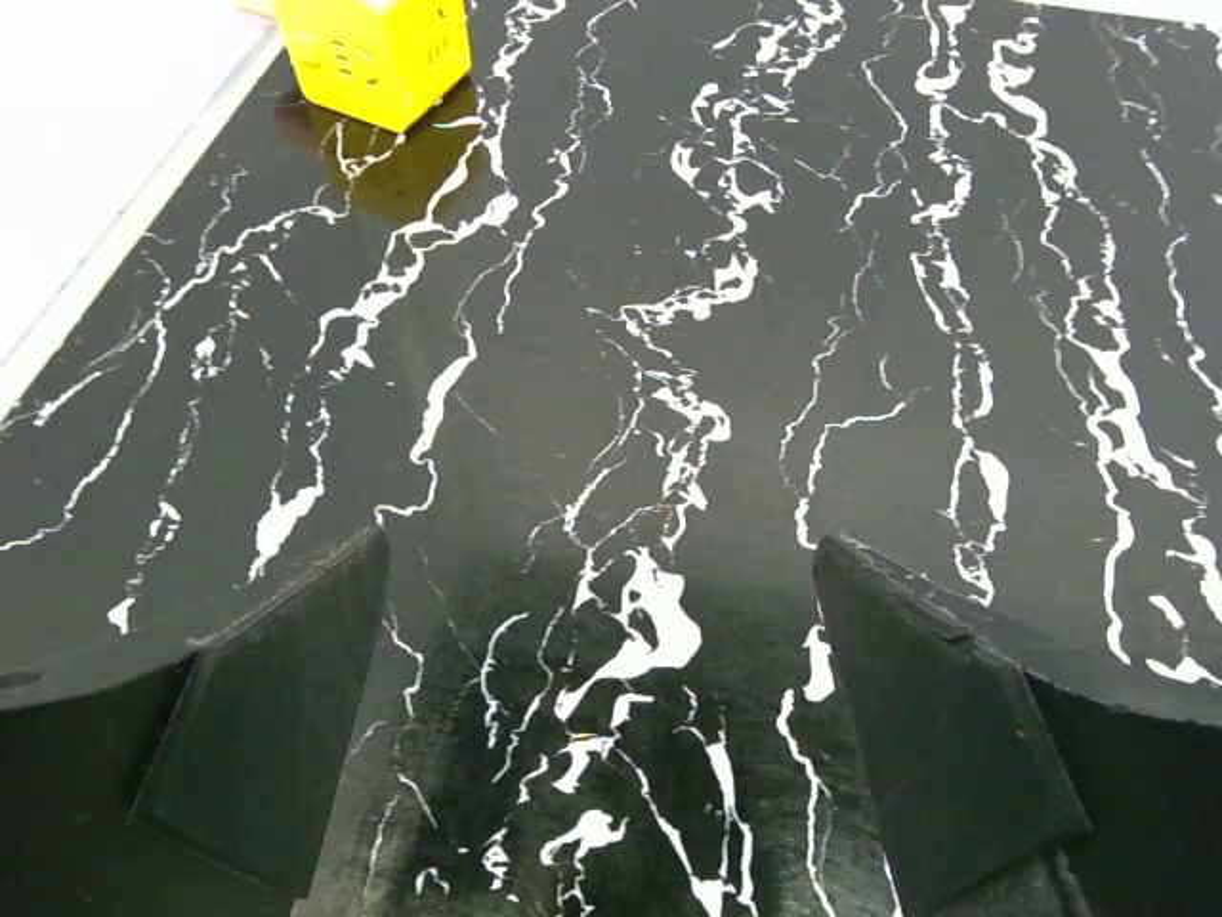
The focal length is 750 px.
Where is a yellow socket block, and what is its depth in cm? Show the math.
Position in the image: (375, 62)
Edges: (293, 65), (470, 65)
Size in pixels = 470 − 293 = 177 px
Physical size ≈ 8.2 cm
Distance from the camera = focal length × physical size / size in pixels = 750 × 8.2 / 177 = 34.7 cm
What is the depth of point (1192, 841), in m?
0.057
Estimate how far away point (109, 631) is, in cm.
22.3
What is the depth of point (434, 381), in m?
0.276
